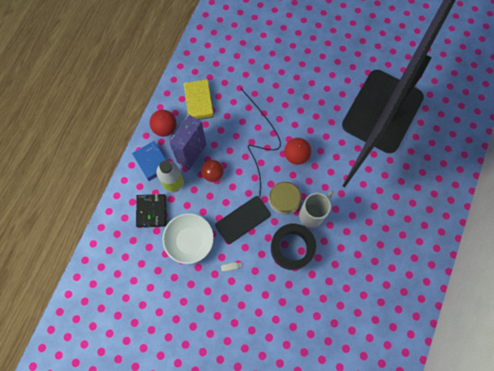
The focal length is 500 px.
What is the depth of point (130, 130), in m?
2.128
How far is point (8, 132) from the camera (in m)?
2.122
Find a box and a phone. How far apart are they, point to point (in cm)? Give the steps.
Box: at (149, 159), depth ≈ 134.4 cm
Phone: at (242, 219), depth ≈ 132.2 cm
Difference across the image ≈ 29.9 cm
Depth difference = 134.4 - 132.2 = 2.2 cm
Straight-line distance = sqrt(difference across the image^2 + depth difference^2) = sqrt(29.9^2 + 2.2^2) = 30.0 cm
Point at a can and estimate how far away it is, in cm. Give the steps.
Pixel: (285, 198)
Edges: (268, 198), (300, 198)
Apparent size = 300 - 268 = 32 px
Physical size ≈ 8.3 cm
Depth = focal length * physical size / apparent size = 500 * 8.3 / 32 = 129.7 cm
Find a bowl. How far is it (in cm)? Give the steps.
Pixel: (187, 238)
Edges: (187, 213), (187, 263)
Apparent size = 263 - 213 = 50 px
Physical size ≈ 12.8 cm
Depth = focal length * physical size / apparent size = 500 * 12.8 / 50 = 128.0 cm
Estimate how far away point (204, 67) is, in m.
1.454
